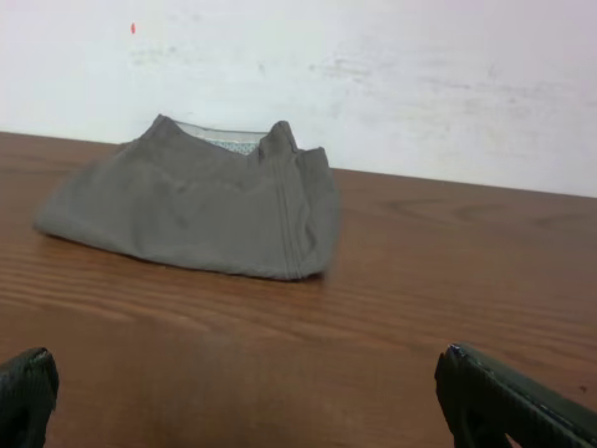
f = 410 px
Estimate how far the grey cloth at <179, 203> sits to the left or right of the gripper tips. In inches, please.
left 2.9 inches
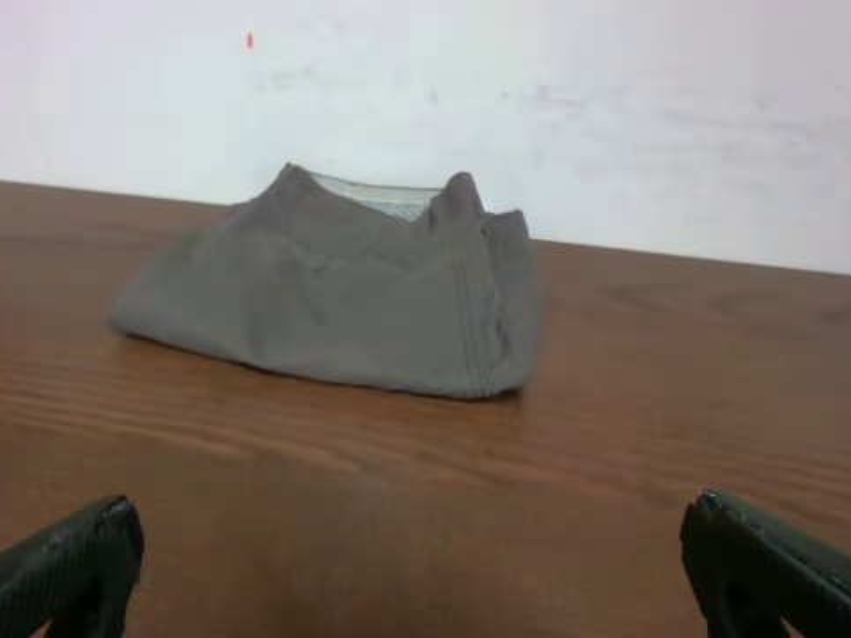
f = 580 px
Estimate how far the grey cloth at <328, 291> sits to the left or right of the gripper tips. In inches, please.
left 2.6 inches
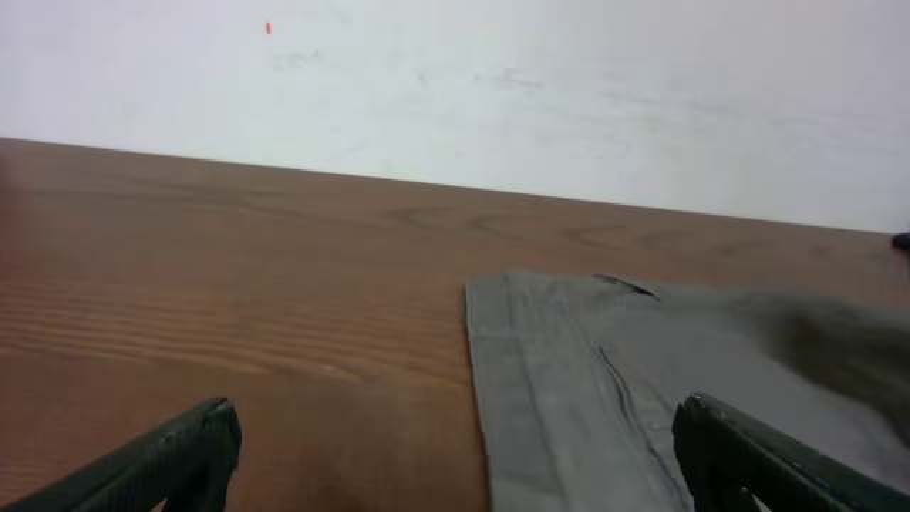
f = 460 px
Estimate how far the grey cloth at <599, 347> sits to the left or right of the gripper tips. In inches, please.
right 4.5 inches
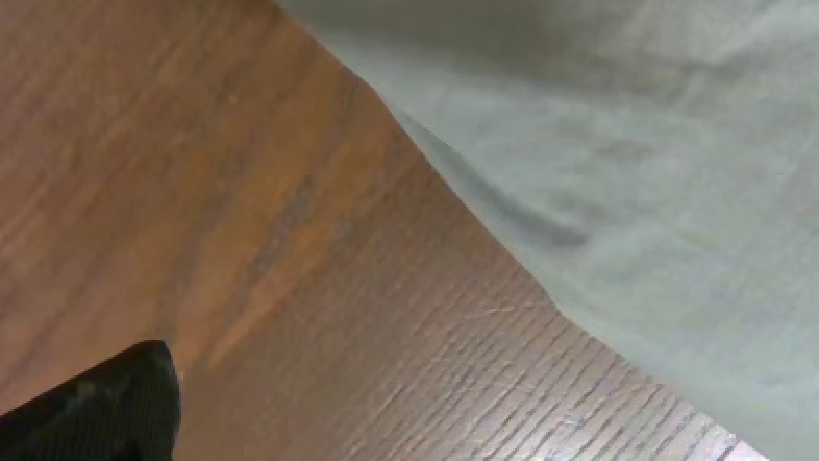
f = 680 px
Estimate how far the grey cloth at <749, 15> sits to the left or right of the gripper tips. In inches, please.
right 2.6 inches
